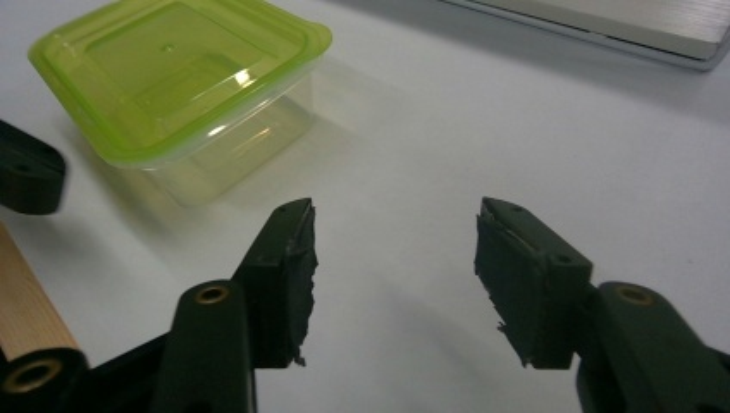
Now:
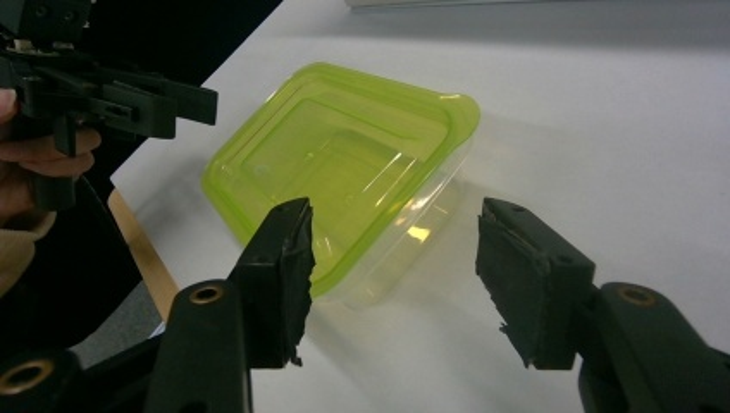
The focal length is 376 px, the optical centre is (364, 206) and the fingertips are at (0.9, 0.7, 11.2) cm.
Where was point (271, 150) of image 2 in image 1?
[129, 41]
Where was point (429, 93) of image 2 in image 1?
[295, 19]
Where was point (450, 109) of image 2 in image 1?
[308, 33]
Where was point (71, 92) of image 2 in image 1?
out of view
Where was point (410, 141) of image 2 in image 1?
[264, 54]
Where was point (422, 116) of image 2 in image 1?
[282, 36]
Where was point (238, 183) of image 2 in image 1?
[83, 66]
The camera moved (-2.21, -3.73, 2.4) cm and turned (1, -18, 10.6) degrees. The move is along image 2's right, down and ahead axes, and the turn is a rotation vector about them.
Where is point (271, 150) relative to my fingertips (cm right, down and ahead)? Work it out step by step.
Match in image 1: (129, 41)
Lens distortion: small
Without the rotation = (129, 41) rotated by (-1, 18, -10.6) degrees = (250, 100)
Disparity in y = 100 - 150 = -50 px
Pixels from centre = 100 - 206 = -106 px
Depth = (focal length * move down - pixels from centre * move ahead) / disparity = (376 * (-3.73) - (-106) * 2.4) / (-50) = (-1402.48 - (-254.4)) / (-50) = -1148.08 / (-50) = 23.0 cm
Right of the camera = (x - centre x) * depth / focal length = (271 - 364) * 23.0 / 376 = -5.7 cm
Down from the camera = (y - centre y) * depth / focal length = (150 - 206) * 23.0 / 376 = -3.4 cm
From the fingertips = (right, down, depth) - fingertips = (-5.7, -3.4, 23.0) - (0.9, 0.7, 11.2) = (-6.6, -4.1, 11.8) cm
Would closing now pinch that exact spot? no
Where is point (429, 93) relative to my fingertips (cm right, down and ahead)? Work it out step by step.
Match in image 1: (295, 19)
Lens distortion: small
Without the rotation = (295, 19) rotated by (-1, 18, -10.6) degrees = (382, 36)
Disparity in y = 36 - 93 = -57 px
Pixels from centre = 36 - 206 = -170 px
Depth = (focal length * move down - pixels from centre * move ahead) / disparity = (376 * (-3.73) - (-170) * 2.4) / (-57) = (-1402.48 - (-408)) / (-57) = -994.48 / (-57) = 17.4 cm
Right of the camera = (x - centre x) * depth / focal length = (429 - 364) * 17.4 / 376 = 3.0 cm
Down from the camera = (y - centre y) * depth / focal length = (93 - 206) * 17.4 / 376 = -5.2 cm
From the fingertips = (right, down, depth) - fingertips = (3.0, -5.2, 17.4) - (0.9, 0.7, 11.2) = (2.1, -5.9, 6.2) cm
Would closing now pinch that exact spot? no
